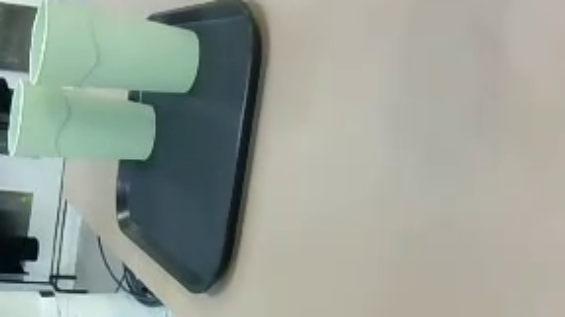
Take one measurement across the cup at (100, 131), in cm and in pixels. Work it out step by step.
True span: about 16.2 cm
Edge pixels: (10, 117), (151, 140)
Span in pixels = sqrt((151 - 10)^2 + (140 - 117)^2) = 143 px
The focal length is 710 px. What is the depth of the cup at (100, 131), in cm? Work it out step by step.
Distance = focal length * true span / span in pixels = 710 * 16.2 / 143 = 80.4 cm
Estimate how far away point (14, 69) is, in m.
4.23
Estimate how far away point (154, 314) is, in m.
1.13
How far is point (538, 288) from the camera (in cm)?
29.4
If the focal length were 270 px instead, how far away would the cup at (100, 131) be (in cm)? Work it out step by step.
Distance = focal length * true span / span in pixels = 270 * 16.2 / 143 = 30.6 cm
